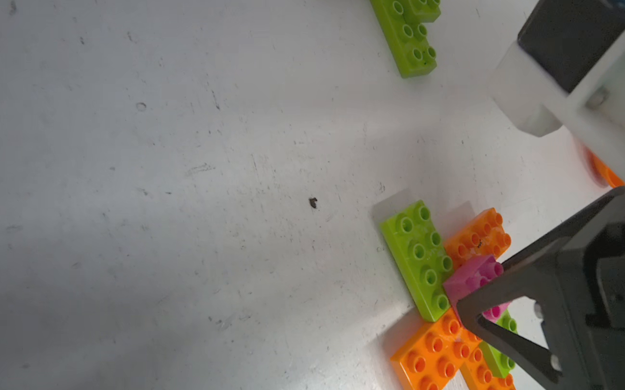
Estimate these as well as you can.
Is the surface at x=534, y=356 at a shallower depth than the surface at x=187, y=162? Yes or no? yes
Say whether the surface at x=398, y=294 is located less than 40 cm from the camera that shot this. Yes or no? yes
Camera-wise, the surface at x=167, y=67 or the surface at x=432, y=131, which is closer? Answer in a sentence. Of the surface at x=167, y=67 and the surface at x=432, y=131, nearest the camera position is the surface at x=167, y=67.
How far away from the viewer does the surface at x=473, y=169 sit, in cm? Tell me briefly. The surface at x=473, y=169 sits 25 cm from the camera.
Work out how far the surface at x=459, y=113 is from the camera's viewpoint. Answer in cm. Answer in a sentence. Measured from the camera, the surface at x=459, y=113 is 26 cm away.
